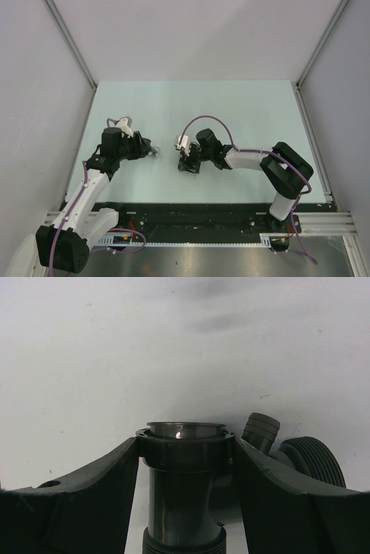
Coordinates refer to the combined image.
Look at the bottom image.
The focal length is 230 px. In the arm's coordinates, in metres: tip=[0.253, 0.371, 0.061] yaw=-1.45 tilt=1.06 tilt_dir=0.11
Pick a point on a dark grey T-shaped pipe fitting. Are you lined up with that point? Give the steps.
Dark grey T-shaped pipe fitting: pixel (183, 496)
Going straight down, the gripper lands at: (183, 440)
Offset right in the image ≈ -0.001 m
Offset up in the image ≈ -0.033 m
Image right, in the arm's axes = (cos(yaw), sin(yaw)) = (cos(-1.45), sin(-1.45)) = (0.121, -0.993)
Image up, in the arm's axes = (-sin(yaw), cos(yaw)) = (0.993, 0.121)
Move = offset right * image right + offset up * image up = -0.001 * (0.121, -0.993) + (-0.033) * (0.993, 0.121) = (-0.033, -0.003) m
New position = tip + move = (0.253, 0.371) + (-0.033, -0.003) = (0.220, 0.368) m
Distance to move = sqrt((-0.033)^2 + (-0.003)^2) = 0.033 m
Lined up (within 0.02 m)? 0.033 >= 0.02, so no
